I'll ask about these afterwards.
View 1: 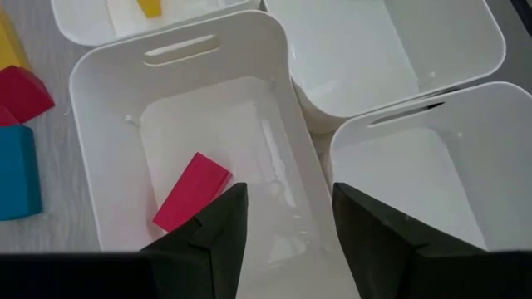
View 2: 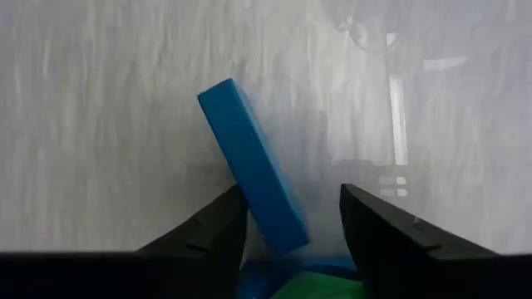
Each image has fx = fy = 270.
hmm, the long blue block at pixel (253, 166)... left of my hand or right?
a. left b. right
a
